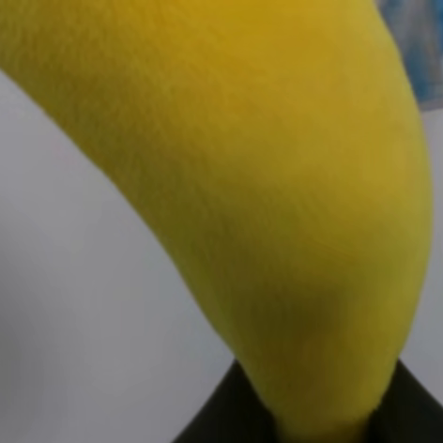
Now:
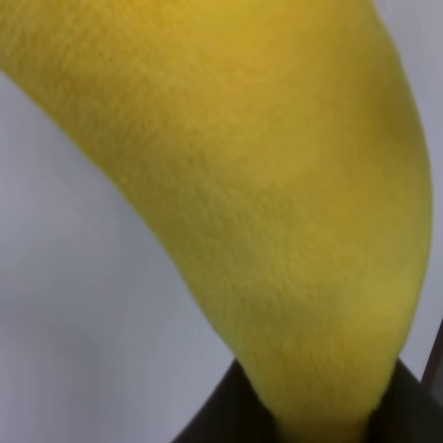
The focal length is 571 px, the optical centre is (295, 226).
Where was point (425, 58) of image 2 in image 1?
out of view
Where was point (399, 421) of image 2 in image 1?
on the gripper
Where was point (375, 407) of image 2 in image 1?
on the gripper
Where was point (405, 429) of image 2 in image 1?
on the gripper
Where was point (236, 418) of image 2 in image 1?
on the gripper
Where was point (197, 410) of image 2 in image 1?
on the gripper
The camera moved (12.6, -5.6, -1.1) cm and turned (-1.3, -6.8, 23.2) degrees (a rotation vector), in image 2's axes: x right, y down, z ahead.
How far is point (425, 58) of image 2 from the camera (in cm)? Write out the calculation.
In image 1: out of view, so can't triangulate
Estimated depth ≈ 34.3 cm
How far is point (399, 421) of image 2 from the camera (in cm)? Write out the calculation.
In image 1: it moves with the camera, so can't triangulate
Estimated depth ≈ 8.6 cm
